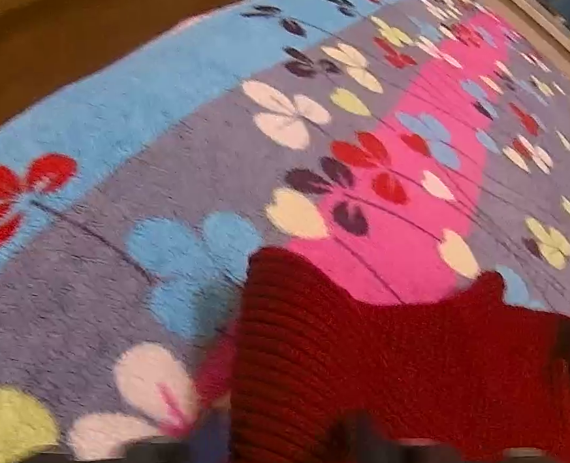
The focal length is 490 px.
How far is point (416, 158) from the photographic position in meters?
0.41

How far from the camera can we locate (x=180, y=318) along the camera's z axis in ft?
0.68

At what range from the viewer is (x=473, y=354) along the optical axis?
0.833ft

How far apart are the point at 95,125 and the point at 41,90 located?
2.790 ft

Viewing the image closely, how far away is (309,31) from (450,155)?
188mm

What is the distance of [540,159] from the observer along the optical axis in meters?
0.59

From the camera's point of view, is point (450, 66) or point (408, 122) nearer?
point (408, 122)

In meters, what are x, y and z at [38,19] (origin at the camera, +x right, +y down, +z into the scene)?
(-0.640, -0.580, 1.081)

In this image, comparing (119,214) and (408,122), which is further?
(408,122)

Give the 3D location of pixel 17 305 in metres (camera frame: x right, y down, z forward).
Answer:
(-0.109, 0.027, 0.175)

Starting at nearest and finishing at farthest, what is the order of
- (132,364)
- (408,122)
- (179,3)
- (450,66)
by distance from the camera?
(132,364) → (408,122) → (450,66) → (179,3)

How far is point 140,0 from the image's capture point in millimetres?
1319

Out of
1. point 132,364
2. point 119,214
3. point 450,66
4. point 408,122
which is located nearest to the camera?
point 132,364

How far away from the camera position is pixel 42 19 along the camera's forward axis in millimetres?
1086

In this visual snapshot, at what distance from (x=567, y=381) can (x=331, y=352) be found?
22.5 cm

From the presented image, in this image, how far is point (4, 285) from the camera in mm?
178

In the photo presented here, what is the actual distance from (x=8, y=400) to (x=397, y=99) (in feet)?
1.39

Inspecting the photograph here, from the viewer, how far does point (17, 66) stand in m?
0.96

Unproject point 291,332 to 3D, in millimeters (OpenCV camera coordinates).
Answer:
(2, 36, 171)

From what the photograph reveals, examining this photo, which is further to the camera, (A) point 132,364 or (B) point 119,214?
(B) point 119,214

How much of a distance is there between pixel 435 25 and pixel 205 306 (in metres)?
0.70

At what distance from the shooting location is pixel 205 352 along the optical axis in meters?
0.20

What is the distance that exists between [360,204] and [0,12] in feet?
3.90
